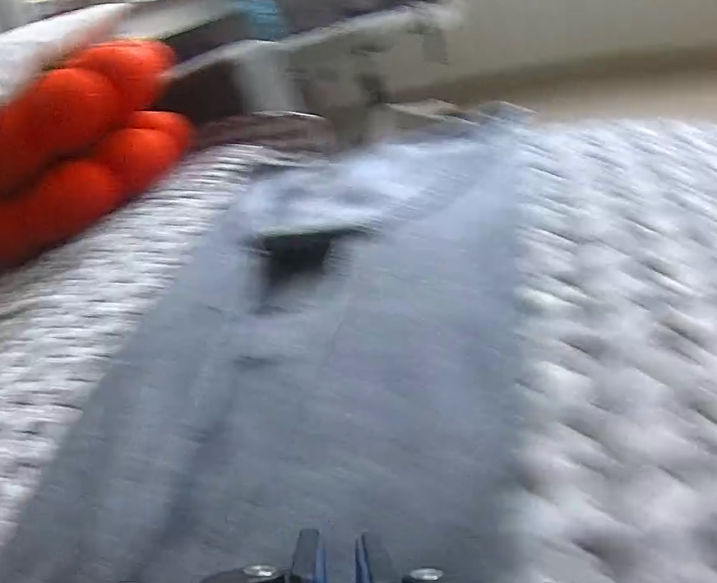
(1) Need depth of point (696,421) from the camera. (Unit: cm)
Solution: Approximately 18.7 centimeters.
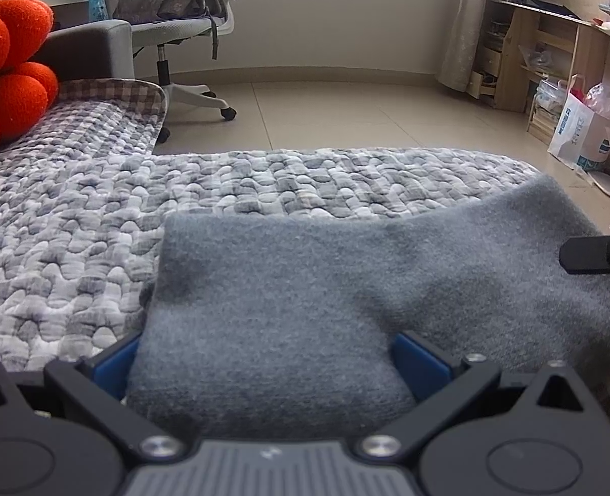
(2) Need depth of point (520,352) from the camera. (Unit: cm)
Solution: Approximately 13.7 centimeters.
